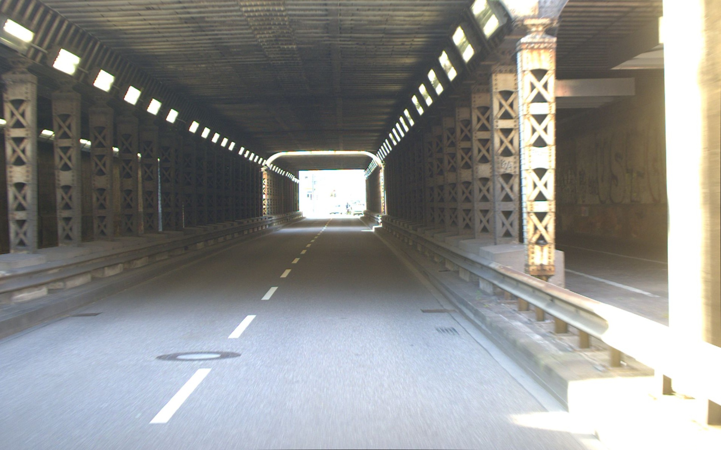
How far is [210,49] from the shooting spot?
26.1 m

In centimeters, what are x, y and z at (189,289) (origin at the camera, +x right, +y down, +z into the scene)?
(-324, 132, 2471)

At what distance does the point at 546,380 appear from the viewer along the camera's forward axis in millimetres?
11113

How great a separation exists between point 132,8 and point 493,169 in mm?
7459

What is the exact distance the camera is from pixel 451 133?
3435cm

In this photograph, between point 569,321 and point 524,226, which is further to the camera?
point 524,226

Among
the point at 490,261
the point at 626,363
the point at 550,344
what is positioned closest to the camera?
the point at 626,363

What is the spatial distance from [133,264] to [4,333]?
1112 centimetres

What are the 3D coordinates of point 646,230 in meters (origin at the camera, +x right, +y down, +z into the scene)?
(8.56, 0.31, 38.23)

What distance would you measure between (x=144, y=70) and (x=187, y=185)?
9262 mm

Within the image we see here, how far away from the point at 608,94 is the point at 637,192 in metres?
9.53

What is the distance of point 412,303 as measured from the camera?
20453 millimetres

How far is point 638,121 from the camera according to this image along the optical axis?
3931 cm

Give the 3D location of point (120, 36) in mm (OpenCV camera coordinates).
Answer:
(-4389, -3370, 23772)

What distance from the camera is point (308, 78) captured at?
32.8 meters

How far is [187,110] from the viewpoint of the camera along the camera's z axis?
3614 centimetres

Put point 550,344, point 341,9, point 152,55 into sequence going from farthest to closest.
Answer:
point 152,55, point 341,9, point 550,344

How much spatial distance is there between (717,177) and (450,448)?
2558 millimetres

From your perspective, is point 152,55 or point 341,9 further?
point 152,55

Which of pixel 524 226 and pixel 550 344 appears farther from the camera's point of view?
pixel 524 226

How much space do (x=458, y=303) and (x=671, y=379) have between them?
12.7m

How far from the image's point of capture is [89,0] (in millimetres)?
19515

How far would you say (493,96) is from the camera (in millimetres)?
24036
